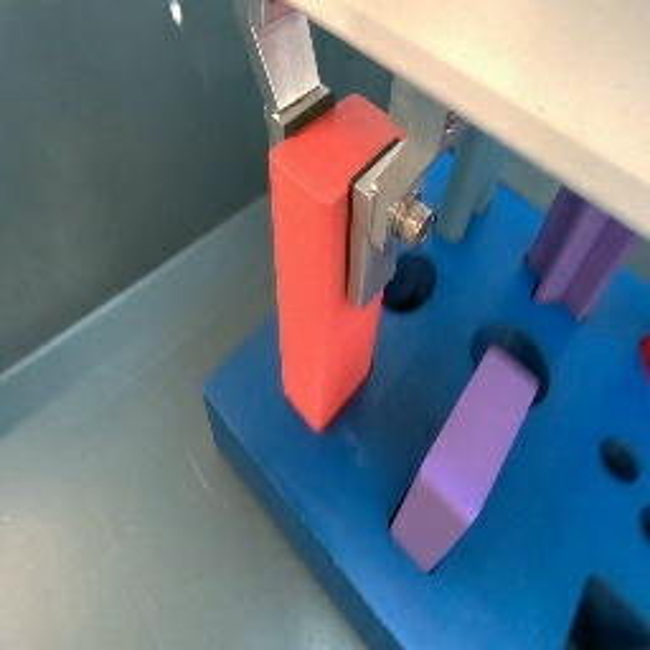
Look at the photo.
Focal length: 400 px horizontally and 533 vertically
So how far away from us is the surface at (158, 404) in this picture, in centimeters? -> Close to 24.8 centimeters.
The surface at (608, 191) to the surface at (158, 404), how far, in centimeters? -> About 24.3 centimeters.
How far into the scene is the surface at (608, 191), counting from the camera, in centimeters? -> Maybe 6.3 centimeters.
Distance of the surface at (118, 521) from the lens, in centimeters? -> Depth: 21.5 centimeters.
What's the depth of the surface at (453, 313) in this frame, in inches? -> Close to 9.1 inches.
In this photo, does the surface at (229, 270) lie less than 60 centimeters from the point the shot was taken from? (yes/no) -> Yes.
